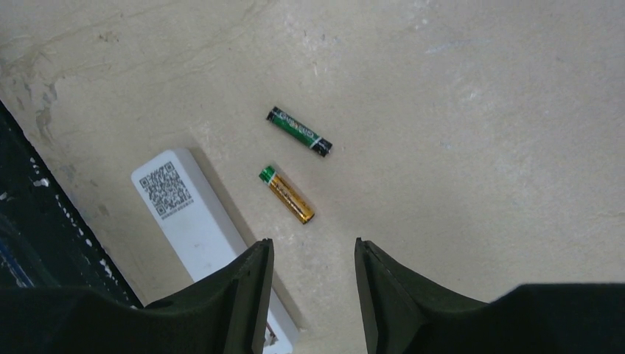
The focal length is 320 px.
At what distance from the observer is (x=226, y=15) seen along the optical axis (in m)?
0.19

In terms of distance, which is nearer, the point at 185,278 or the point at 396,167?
the point at 396,167

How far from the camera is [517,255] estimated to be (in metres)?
0.20

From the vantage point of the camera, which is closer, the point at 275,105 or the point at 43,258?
the point at 275,105

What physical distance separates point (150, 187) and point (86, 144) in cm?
6.8

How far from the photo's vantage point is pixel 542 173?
18.9 cm

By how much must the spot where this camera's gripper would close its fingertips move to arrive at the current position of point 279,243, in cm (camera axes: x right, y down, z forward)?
(-2.4, 1.5, 6.5)

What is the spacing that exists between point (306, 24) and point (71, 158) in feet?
0.61

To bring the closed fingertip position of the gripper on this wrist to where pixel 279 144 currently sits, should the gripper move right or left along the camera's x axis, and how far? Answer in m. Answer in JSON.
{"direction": "left", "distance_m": 0.023}

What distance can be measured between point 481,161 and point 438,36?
0.08m

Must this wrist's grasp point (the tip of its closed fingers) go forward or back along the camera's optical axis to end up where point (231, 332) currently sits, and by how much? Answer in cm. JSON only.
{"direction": "back", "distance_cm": 8.3}

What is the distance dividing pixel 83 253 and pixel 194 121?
0.13 metres

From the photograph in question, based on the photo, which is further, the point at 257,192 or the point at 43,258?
the point at 43,258

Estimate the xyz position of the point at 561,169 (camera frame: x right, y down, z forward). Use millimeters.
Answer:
(144, -7, 187)

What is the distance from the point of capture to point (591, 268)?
0.19 metres

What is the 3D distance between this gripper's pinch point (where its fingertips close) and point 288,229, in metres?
0.07

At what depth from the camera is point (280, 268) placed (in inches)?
8.50

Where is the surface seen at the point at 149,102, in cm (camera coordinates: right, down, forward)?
(-11.0, -5.1, 20.8)

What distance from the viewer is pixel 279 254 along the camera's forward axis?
21.4 cm

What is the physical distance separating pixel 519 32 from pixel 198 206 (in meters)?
0.21

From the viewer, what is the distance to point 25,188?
225 millimetres

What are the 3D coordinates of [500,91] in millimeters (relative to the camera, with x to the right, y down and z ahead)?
(106, -53, 185)

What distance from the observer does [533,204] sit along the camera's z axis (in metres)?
0.19

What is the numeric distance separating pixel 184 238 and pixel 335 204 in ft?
0.32

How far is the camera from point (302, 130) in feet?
0.63
